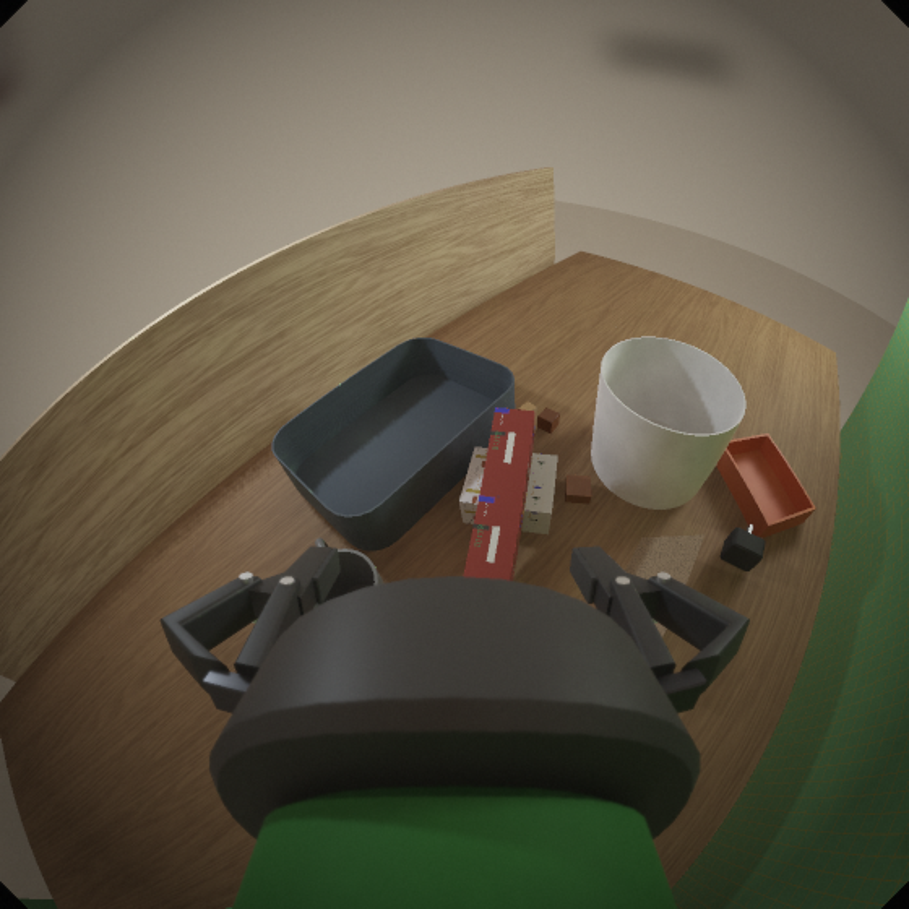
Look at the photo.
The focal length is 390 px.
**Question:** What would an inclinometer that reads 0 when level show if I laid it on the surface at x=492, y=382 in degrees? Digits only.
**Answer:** 90

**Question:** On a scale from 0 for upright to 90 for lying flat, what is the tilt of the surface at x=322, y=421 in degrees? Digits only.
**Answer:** 0

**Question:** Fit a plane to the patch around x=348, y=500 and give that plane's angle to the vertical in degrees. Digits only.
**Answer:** 90

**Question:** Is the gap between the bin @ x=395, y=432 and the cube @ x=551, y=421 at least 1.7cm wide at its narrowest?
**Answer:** yep

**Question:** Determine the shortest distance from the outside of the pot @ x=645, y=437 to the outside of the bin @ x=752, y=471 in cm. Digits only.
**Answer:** 1.7

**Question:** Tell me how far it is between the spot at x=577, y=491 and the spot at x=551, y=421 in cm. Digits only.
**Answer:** 11.6

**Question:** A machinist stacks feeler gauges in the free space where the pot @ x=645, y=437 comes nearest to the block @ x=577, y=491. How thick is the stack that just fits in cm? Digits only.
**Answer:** 1.6

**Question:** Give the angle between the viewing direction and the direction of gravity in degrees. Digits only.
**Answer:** 42

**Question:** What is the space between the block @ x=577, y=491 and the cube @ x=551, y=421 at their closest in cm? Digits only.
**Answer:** 8.6

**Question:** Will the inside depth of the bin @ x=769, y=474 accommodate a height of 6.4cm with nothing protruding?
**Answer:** nope

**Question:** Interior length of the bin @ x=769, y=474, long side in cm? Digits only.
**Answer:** 13.1

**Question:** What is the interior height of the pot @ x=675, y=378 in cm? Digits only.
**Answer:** 13.5

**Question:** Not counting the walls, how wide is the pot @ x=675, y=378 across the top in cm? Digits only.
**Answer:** 17.4

